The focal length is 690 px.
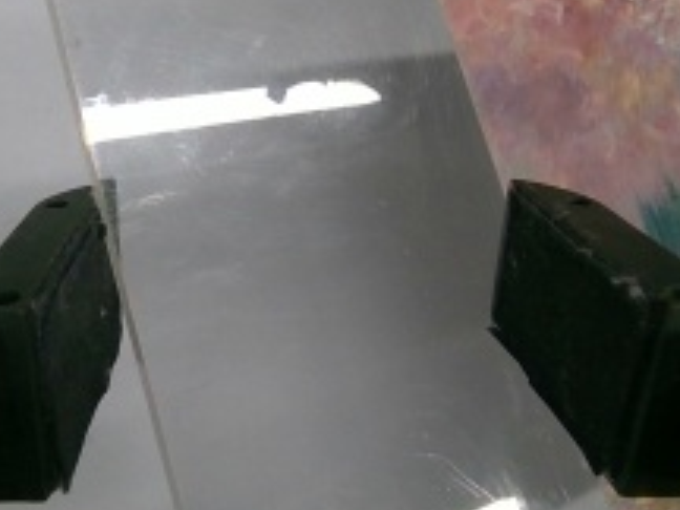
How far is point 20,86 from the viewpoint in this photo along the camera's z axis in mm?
146

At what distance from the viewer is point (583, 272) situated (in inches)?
3.54

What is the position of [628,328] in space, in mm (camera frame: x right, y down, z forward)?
(32, 8, 82)

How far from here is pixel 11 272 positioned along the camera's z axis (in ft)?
0.25

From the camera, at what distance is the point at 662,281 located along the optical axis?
8.2cm

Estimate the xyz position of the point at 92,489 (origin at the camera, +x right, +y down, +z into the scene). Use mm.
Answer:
(-51, 49, 138)

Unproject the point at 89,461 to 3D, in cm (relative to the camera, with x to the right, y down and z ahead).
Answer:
(-5.2, 4.3, 13.9)

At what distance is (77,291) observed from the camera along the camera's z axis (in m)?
0.08

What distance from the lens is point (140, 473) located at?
0.14 metres

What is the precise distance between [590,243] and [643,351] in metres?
0.02

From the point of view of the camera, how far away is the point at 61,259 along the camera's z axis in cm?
8.0

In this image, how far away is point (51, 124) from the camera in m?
0.15

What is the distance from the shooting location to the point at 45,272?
0.246ft
